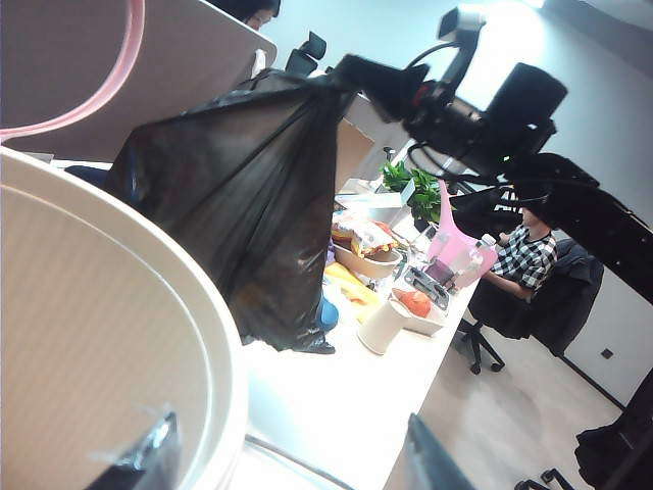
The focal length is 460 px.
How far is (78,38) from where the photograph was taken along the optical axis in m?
0.628

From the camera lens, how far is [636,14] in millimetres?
3697

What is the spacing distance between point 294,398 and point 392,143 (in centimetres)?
157.3

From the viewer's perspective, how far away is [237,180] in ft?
1.543

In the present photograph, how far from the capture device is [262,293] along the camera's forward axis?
0.482 metres

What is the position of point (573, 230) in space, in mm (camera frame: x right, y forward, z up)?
(231, 450, 16)

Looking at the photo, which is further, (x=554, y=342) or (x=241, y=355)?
(x=554, y=342)

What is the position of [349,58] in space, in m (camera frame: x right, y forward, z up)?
(0.014, 0.472, 0.190)

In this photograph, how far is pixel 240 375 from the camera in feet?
0.769

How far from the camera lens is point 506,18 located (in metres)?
4.225

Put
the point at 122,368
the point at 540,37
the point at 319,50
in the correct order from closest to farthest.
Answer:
1. the point at 122,368
2. the point at 319,50
3. the point at 540,37

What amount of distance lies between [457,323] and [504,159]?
97.7cm

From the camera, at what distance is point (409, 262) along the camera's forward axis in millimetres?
1321

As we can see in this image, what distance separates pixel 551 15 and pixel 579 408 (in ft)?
11.090

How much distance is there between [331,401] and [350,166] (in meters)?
0.902

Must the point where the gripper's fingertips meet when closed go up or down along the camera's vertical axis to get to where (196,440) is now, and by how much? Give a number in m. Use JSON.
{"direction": "down", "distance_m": 0.056}

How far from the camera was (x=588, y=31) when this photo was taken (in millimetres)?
4068

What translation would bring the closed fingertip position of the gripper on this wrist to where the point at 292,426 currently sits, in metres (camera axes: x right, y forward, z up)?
(-0.048, 0.522, -0.201)

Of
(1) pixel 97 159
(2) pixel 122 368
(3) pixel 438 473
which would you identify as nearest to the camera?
(3) pixel 438 473

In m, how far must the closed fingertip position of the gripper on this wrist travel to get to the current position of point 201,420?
0.159

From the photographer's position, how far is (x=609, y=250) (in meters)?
0.440

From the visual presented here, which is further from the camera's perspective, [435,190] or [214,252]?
[435,190]

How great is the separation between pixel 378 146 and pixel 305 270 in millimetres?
1527

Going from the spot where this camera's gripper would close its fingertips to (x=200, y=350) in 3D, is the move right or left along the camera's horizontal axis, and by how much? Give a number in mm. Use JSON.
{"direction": "left", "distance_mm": 67}

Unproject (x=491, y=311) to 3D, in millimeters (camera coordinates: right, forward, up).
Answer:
(1041, 3099, -438)

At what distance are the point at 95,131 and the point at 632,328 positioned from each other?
15.147ft

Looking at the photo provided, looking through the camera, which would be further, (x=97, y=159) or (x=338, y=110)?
(x=97, y=159)
